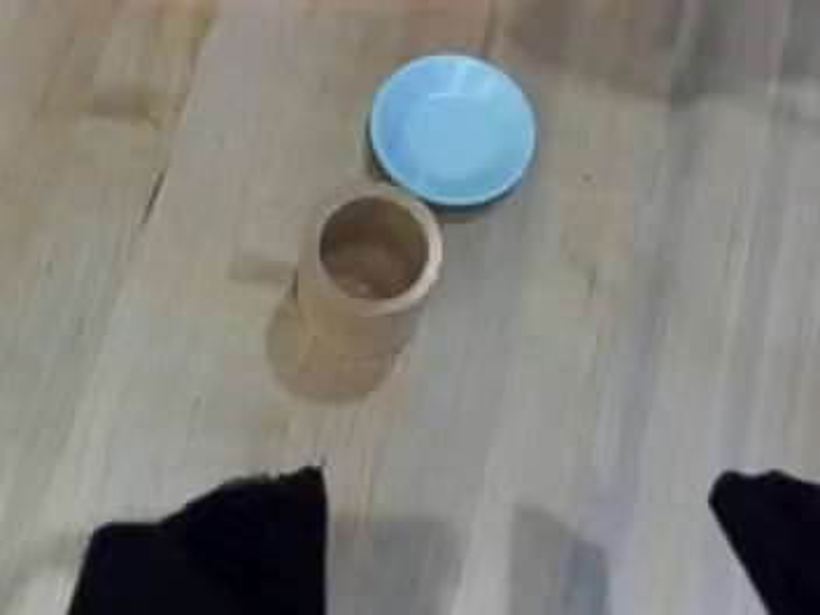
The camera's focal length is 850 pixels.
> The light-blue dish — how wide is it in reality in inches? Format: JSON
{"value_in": 3.1}
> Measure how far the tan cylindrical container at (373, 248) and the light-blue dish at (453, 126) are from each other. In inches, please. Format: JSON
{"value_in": 3.3}
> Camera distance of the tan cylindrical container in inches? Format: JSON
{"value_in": 14.8}
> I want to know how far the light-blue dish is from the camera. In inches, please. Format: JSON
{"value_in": 16.1}
